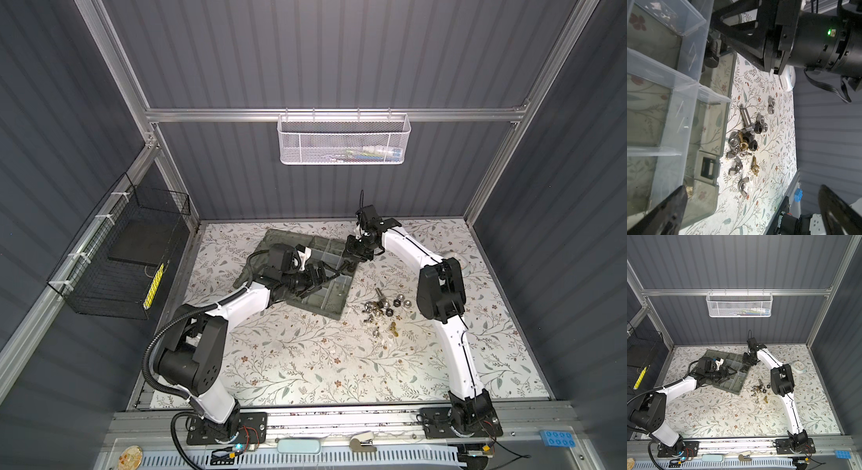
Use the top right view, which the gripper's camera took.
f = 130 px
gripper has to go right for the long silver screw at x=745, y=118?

nope

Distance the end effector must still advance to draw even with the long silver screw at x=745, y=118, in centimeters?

Estimated 21.3 cm.

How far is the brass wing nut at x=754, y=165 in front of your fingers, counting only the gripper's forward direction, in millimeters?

Looks like 190 mm.

